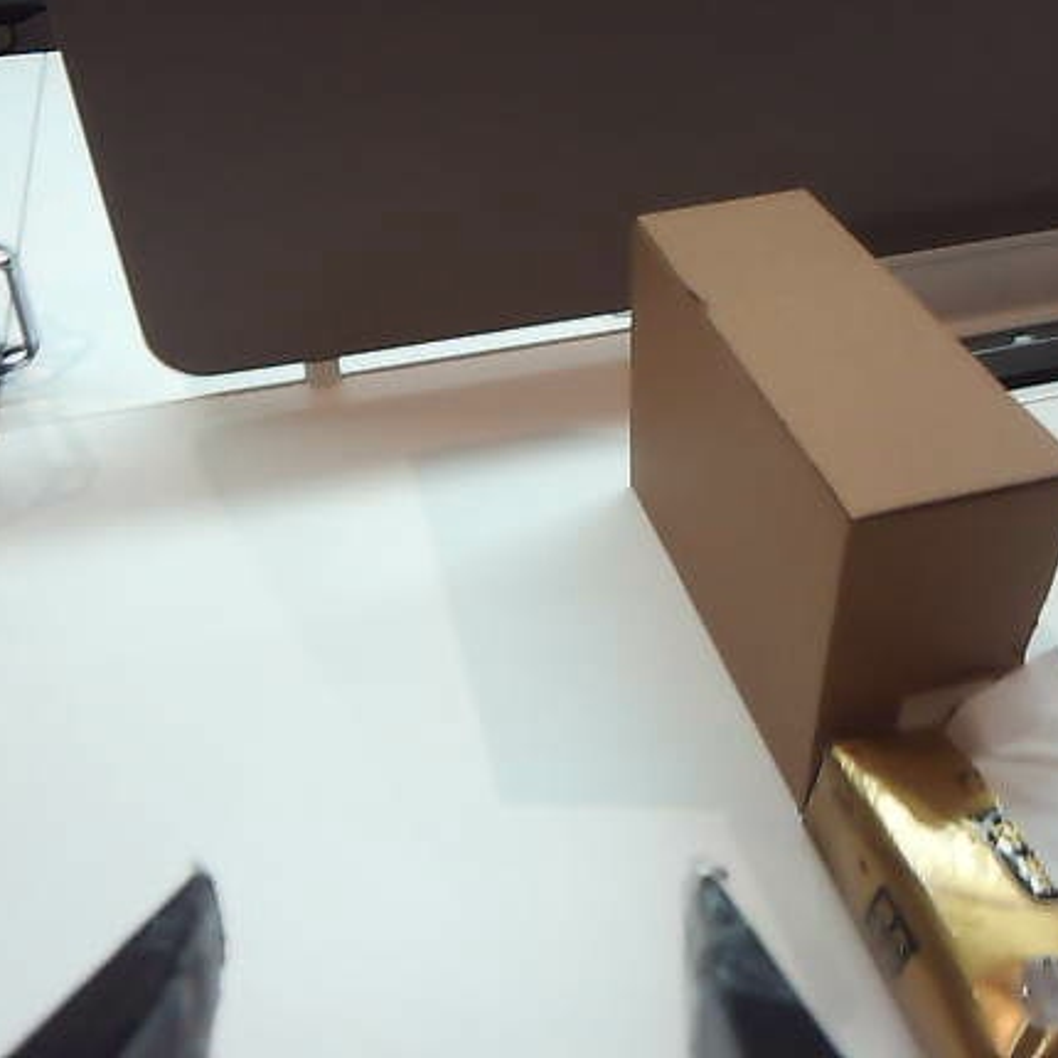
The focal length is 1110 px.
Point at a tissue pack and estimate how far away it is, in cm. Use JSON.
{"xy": [995, 970], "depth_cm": 37.0}
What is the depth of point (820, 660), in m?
0.424
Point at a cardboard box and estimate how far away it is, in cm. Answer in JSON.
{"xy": [859, 505], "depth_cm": 37.6}
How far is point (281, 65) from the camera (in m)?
0.590
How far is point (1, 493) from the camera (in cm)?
65.1
